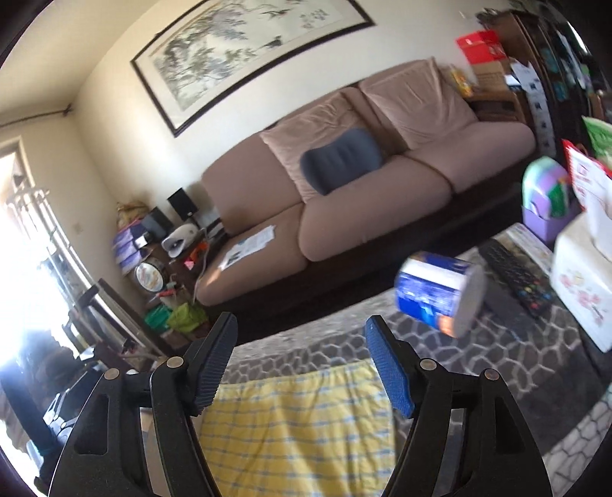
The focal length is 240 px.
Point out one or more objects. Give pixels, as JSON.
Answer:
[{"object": "grey patterned table cover", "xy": [497, 363]}, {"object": "tissue box", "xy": [585, 291]}]

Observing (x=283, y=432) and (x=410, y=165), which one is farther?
(x=410, y=165)

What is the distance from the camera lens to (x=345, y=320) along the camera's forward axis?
1.389ft

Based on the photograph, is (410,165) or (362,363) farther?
(410,165)

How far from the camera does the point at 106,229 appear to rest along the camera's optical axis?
4.791ft

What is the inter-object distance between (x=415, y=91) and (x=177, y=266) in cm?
159.1

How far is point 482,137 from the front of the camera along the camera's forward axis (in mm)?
707

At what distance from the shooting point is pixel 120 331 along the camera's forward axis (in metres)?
1.214

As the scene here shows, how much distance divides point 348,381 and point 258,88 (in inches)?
65.15

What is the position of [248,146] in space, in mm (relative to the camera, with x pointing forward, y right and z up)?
(1303, -321, 654)

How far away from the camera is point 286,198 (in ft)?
4.364

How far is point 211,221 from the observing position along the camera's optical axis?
1.699 m

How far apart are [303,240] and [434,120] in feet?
3.230

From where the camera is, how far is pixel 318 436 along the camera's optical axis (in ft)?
0.824

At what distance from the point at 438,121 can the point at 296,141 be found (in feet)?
2.642

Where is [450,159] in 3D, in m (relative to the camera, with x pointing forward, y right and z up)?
(0.755, 0.606, 0.380)

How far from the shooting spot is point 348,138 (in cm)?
105.3

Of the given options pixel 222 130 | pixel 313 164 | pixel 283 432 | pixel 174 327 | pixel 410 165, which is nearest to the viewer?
pixel 283 432
